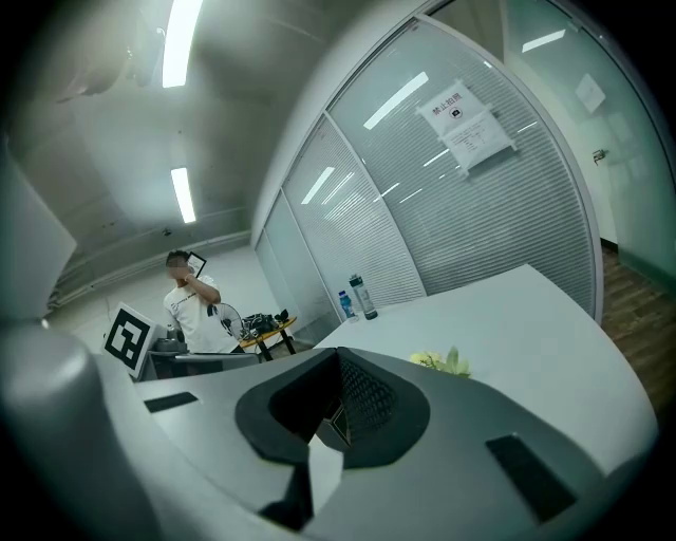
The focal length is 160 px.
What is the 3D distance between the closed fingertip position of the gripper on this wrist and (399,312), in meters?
0.73

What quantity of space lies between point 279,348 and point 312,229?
2817mm

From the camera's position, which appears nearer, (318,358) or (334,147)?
(318,358)

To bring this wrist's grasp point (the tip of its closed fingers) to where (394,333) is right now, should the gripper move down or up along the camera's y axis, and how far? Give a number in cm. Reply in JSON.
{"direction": "down", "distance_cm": 20.4}

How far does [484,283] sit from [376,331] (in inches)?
20.48

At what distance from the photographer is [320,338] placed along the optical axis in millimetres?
2453

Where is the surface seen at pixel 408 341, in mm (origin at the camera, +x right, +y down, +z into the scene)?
(234, 248, 482)

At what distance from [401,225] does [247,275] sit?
3.62 m

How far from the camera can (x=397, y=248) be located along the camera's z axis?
3.591ft

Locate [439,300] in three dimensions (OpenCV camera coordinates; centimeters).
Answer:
(45.9, 14.8, 64.3)

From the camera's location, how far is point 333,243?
5.175 ft

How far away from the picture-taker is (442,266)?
2.992 feet

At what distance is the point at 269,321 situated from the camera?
72.08 inches

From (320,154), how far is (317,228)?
75.4 cm

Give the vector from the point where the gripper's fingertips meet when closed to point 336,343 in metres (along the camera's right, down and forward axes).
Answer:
(-0.002, 0.309, 0.609)

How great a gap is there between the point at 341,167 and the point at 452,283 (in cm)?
123.0

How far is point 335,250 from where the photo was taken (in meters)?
1.59

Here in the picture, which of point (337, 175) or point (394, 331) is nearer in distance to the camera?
point (394, 331)

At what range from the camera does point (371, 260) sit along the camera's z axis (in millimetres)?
1294

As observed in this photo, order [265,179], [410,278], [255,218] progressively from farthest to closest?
[255,218] → [265,179] → [410,278]

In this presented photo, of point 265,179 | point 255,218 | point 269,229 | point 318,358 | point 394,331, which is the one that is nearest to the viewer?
point 318,358

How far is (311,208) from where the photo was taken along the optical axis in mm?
1681

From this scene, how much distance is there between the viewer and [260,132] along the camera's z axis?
1.94 metres

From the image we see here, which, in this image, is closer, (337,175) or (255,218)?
(337,175)

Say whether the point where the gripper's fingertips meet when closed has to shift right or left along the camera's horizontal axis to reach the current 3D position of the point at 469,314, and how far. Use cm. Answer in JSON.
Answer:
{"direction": "right", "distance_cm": 44.2}

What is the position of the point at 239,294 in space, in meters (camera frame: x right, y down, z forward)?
(-2.276, 0.606, 3.296)

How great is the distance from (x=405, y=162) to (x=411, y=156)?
0.05m
